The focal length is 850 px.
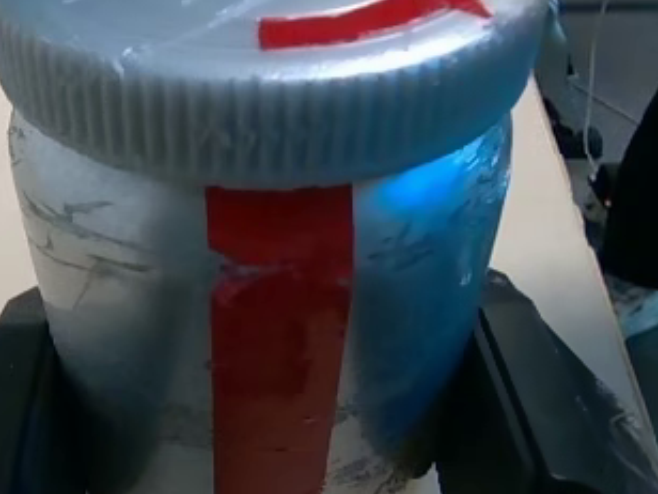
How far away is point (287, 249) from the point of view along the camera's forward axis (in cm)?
7.1

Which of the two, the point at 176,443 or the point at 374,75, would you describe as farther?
the point at 176,443

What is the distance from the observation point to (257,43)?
0.209 feet

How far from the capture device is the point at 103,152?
67 mm

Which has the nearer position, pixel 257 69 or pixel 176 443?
pixel 257 69

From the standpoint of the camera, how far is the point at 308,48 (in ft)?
0.21

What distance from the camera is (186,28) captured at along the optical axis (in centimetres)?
6.5

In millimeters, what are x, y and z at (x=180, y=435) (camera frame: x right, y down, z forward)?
(-15, 20, 86)

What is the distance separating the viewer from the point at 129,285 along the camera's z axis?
7.5 centimetres

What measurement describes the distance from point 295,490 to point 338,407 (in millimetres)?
13

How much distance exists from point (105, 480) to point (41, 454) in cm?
1.8

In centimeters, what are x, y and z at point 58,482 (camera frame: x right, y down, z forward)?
(-3.0, 2.6, 9.0)

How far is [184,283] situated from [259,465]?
1.01 inches

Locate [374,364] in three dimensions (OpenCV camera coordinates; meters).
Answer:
(0.004, 0.011, 0.084)

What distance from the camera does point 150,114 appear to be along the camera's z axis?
63 mm

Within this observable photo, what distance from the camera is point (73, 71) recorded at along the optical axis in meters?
0.06

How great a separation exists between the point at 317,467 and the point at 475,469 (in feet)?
0.06

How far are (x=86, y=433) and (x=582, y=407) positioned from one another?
54mm

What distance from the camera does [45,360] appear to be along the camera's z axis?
92mm
